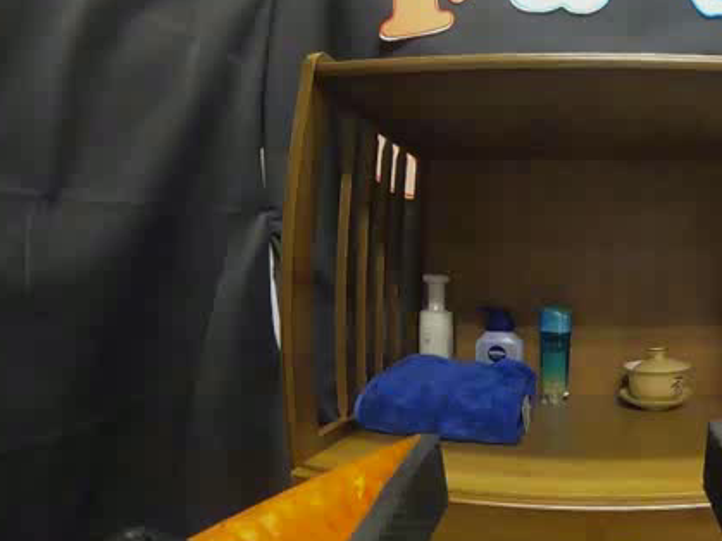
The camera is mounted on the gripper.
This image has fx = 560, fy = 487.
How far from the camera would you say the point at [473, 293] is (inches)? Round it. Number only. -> 32
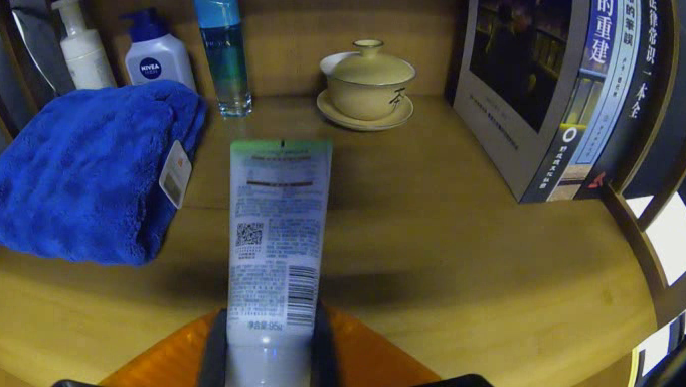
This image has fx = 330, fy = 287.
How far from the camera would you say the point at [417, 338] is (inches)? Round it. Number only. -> 7
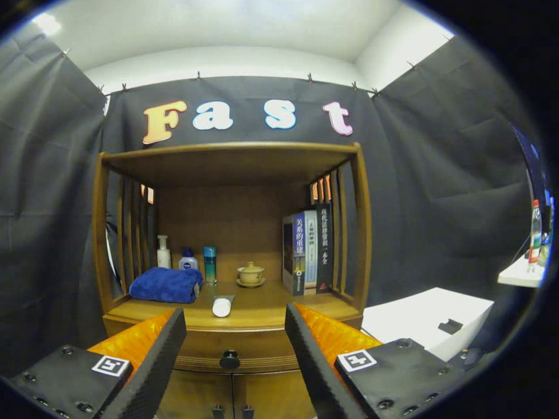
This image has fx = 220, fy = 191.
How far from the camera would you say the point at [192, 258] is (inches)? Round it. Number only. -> 28
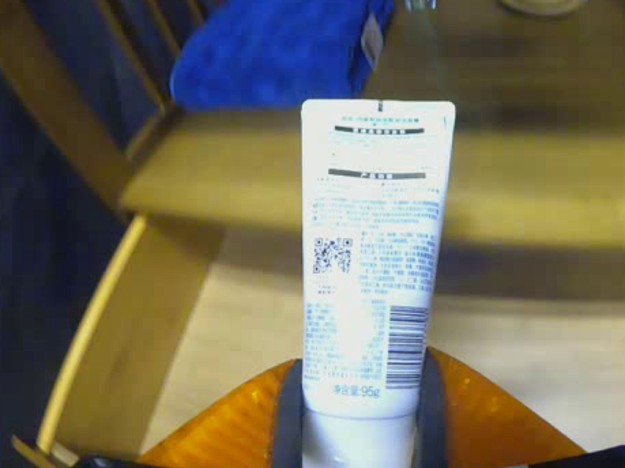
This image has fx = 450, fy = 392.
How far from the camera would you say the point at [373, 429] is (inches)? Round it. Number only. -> 5
